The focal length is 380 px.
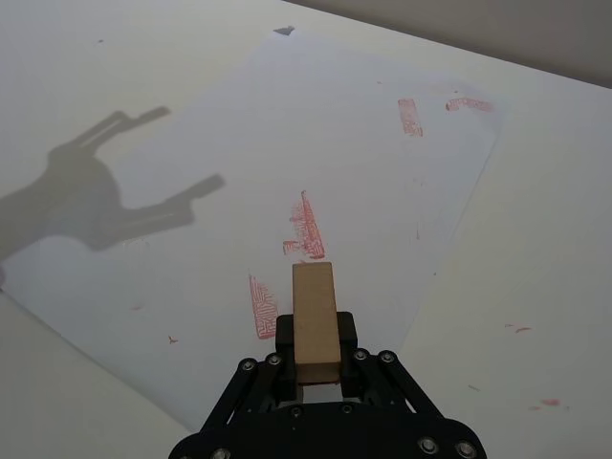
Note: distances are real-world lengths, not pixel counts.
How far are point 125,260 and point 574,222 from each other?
0.849 ft

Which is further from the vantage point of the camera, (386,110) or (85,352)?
(386,110)

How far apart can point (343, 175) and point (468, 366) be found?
0.426 feet

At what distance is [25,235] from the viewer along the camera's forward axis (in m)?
0.22

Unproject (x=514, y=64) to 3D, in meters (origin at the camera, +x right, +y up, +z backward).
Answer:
(0.173, 0.136, -0.306)

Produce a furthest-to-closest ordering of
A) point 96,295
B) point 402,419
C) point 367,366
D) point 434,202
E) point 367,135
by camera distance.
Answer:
1. point 367,135
2. point 434,202
3. point 96,295
4. point 367,366
5. point 402,419

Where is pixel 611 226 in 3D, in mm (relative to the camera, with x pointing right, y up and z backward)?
(180, 2, -218)

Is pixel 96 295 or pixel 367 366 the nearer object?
pixel 367 366

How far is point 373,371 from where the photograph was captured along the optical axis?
0.457ft

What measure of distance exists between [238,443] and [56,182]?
0.22 m

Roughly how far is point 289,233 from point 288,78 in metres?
0.15

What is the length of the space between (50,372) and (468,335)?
0.651 feet

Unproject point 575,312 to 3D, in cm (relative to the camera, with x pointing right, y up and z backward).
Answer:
(13.7, -4.2, -18.9)

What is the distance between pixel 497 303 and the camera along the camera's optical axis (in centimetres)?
19.2

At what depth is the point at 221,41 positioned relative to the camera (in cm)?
32.9

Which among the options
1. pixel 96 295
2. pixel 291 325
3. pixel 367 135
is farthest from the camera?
pixel 367 135

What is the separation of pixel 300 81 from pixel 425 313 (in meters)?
0.20

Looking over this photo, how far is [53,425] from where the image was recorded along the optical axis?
0.16m

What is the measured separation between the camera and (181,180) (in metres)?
0.24

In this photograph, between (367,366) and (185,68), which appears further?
(185,68)

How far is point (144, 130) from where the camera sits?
0.873ft

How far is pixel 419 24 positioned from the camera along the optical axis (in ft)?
1.09

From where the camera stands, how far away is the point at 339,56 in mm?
314
